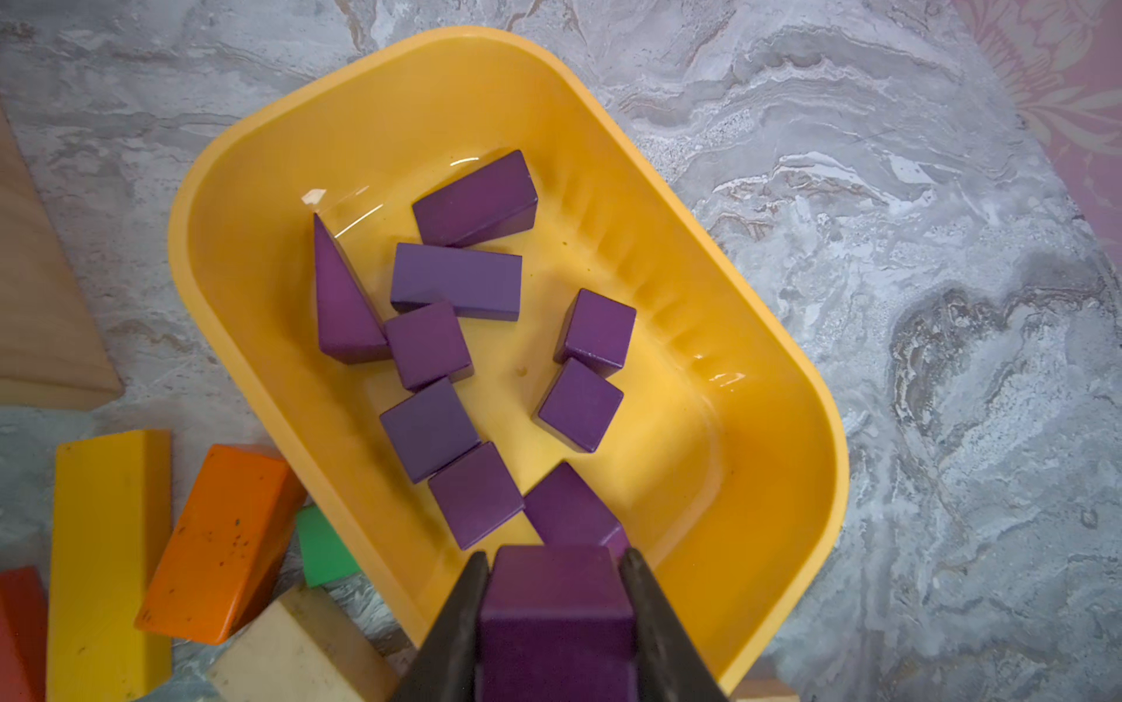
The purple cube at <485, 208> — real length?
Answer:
Maybe 2.5 in.
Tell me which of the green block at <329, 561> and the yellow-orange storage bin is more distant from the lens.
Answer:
Farther: the yellow-orange storage bin
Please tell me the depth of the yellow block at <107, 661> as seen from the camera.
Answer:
That's 5.5 in.
